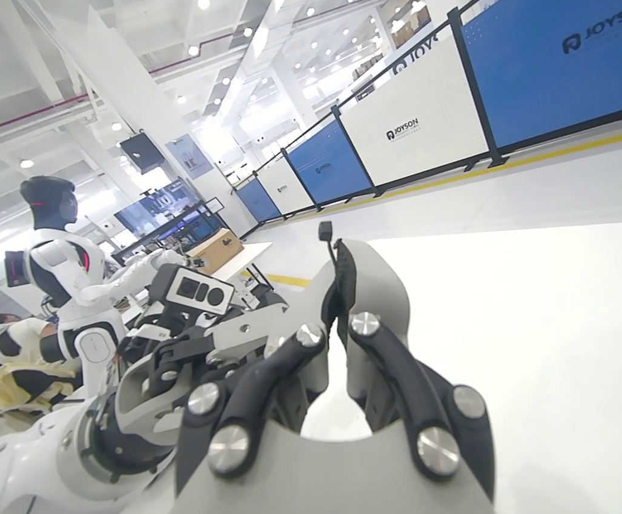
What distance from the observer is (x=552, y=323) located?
264mm

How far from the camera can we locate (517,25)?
5.104ft

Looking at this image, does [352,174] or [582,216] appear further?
[352,174]

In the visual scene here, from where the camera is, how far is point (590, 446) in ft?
0.582

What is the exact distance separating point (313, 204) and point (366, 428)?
3.766m

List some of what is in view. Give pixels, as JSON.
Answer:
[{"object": "zip tie", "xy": [326, 230]}]

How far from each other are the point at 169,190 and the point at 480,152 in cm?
459.0

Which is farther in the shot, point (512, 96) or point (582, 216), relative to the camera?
point (512, 96)

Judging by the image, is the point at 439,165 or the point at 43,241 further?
the point at 439,165

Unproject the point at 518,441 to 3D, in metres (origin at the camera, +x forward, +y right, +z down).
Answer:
(0.207, 0.178, 0.158)

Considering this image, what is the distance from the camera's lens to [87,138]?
5.398 meters

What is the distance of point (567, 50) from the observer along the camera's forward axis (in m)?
1.465

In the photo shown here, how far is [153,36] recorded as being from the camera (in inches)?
203.48

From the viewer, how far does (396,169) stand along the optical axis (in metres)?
2.780

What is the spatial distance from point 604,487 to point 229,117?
6705 mm

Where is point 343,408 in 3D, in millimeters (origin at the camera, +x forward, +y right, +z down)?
(342, 46, 196)

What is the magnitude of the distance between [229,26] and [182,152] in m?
2.589

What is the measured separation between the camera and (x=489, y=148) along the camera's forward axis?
6.770ft
